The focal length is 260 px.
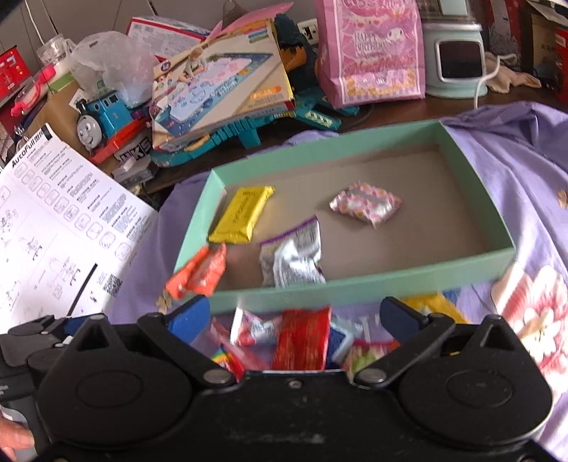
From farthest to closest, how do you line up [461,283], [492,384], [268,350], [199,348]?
1. [199,348]
2. [268,350]
3. [461,283]
4. [492,384]

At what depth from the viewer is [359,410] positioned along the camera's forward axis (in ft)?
0.148

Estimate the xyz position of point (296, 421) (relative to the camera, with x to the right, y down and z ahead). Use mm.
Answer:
(1, 37, 43)

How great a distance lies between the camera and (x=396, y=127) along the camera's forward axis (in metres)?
0.346

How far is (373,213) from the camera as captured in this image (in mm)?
312

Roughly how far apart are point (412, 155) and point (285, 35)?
407 millimetres

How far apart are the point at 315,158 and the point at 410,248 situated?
0.676 ft

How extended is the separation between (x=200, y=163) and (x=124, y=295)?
339 millimetres

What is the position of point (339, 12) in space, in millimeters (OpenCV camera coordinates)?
(73, -352, 302)

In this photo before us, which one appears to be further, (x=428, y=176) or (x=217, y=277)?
(x=428, y=176)

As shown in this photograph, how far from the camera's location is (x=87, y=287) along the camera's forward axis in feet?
1.405

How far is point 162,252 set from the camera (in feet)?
1.389

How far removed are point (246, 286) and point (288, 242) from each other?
0.248 ft

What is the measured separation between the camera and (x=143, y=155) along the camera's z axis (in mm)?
675

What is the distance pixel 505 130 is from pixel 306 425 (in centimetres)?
52.4

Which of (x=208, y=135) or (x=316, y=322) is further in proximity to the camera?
(x=208, y=135)

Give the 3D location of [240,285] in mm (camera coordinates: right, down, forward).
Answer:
(-67, 63, 322)

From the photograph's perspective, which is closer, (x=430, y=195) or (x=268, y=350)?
(x=268, y=350)

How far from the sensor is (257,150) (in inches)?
20.30

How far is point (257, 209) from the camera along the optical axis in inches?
14.84

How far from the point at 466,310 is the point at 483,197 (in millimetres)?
126

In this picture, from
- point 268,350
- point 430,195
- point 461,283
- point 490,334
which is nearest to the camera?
point 490,334

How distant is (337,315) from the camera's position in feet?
0.881
